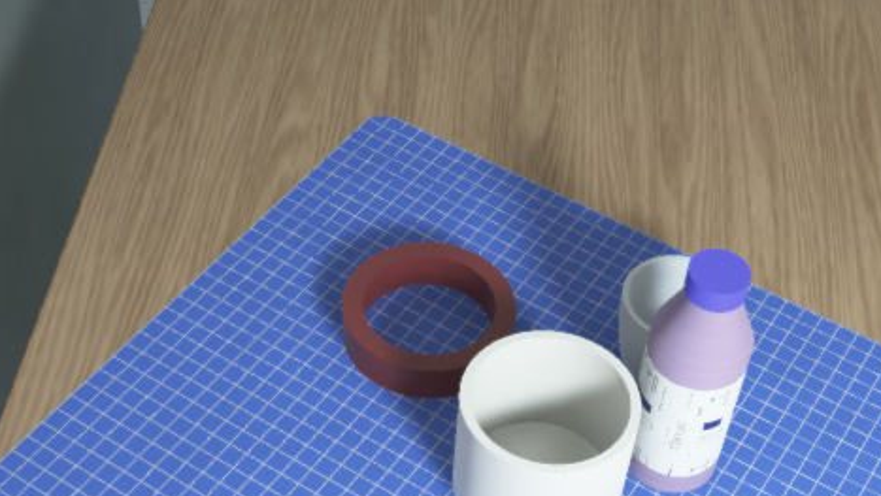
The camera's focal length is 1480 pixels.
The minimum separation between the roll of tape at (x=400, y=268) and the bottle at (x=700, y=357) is 8.2 cm.
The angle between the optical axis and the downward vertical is 45°.
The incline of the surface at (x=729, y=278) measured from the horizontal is 0°.
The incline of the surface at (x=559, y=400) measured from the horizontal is 90°.
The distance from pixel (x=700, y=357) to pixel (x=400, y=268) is 22.1 cm.
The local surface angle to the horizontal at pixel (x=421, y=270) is 90°.
